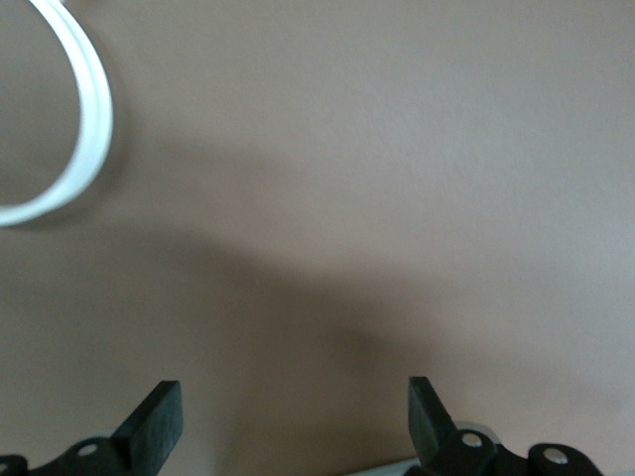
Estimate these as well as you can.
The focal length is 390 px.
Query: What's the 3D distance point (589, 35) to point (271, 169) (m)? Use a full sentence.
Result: A string stretched from point (589, 35) to point (271, 169) would measure 0.246 m.
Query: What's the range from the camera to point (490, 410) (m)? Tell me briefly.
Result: The range from the camera to point (490, 410) is 0.362 m.
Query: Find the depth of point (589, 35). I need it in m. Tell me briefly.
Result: By my estimate, point (589, 35) is 0.272 m from the camera.
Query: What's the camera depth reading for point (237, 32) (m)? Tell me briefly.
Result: The range from the camera to point (237, 32) is 0.247 m.
